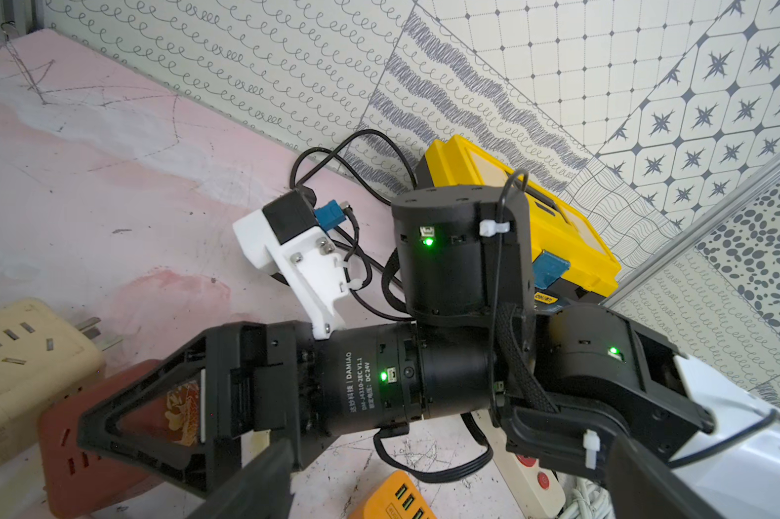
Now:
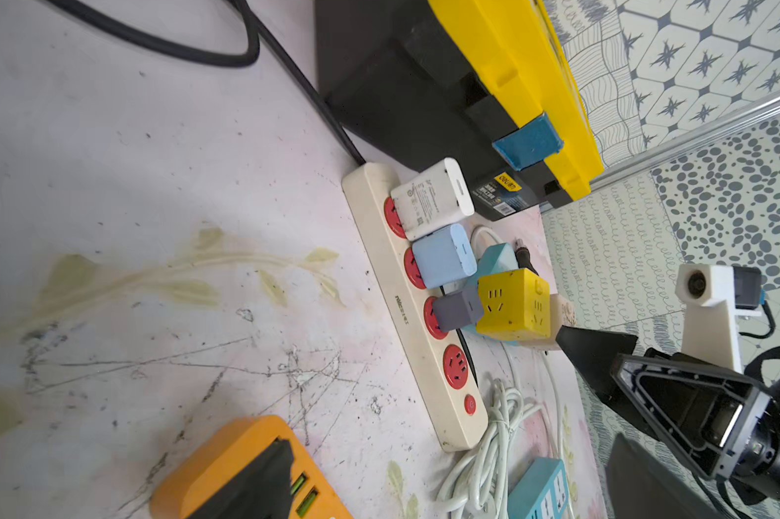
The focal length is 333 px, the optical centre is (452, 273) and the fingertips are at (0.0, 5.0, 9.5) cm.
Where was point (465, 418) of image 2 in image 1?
[541, 492]
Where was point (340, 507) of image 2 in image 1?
out of view
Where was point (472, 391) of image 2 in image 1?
[543, 470]
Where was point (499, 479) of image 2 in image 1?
out of view
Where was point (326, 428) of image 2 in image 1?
[433, 494]
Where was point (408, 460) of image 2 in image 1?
out of view
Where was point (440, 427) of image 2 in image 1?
[522, 502]
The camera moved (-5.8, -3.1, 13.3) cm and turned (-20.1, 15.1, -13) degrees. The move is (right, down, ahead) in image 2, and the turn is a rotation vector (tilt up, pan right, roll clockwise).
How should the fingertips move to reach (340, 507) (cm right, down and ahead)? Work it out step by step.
In image 1: out of view, so can't triangulate
Depth by eye ≈ 17.6 cm
Right of the camera ≈ -5.9 cm
Down from the camera ≈ 11.6 cm
Offset = (right, down, depth) − fingertips = (-5.9, 11.6, 17.6) − (0.0, 5.0, 9.5) = (-5.9, 6.6, 8.1) cm
Is that point where the fingertips would close? no
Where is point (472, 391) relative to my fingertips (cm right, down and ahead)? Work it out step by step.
In image 1: (543, 470)
Lens distortion: small, but non-square pixels can throw off triangulation
Depth by eye ≈ 31.3 cm
Right of the camera ≈ 1.8 cm
Down from the camera ≈ 10.4 cm
Offset = (right, down, depth) − fingertips = (1.8, 10.4, 31.3) − (0.0, 5.0, 9.5) = (1.8, 5.4, 21.8) cm
Is that point where the fingertips would close? no
